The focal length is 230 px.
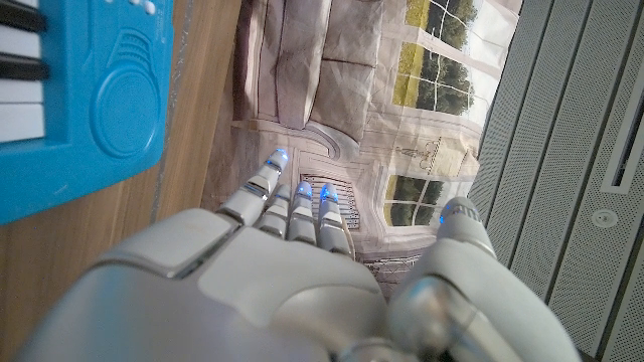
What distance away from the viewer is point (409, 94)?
0.62 metres

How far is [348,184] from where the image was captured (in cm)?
66.6

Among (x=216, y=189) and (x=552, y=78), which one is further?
(x=552, y=78)

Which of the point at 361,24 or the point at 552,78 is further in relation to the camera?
the point at 552,78

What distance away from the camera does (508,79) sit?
143.4 cm

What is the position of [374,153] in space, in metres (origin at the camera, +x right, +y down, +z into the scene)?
(0.146, -0.099, 0.671)

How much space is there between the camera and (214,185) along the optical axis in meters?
0.56

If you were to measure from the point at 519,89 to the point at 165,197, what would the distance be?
184.1 centimetres

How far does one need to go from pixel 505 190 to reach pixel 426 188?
0.96m

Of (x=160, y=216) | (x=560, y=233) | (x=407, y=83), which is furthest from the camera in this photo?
(x=560, y=233)

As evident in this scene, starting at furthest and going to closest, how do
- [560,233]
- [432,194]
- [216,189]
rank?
[560,233], [432,194], [216,189]

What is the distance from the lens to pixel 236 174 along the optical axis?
0.56 metres

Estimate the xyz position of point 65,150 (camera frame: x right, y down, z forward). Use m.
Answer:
(-0.138, -0.019, 0.120)

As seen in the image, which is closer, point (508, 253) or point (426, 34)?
point (426, 34)

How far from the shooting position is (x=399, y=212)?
0.74 meters

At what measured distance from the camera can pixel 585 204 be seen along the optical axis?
102.0 cm

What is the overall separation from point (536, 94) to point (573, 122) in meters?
0.26

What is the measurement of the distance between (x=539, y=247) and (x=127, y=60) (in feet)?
5.22

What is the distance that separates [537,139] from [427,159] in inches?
41.27

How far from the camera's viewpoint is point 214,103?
0.50 m

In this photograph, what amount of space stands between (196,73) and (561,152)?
1.60m

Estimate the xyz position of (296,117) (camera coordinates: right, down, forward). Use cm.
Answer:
(-7.9, -17.8, 60.4)

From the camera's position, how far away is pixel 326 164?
0.62m
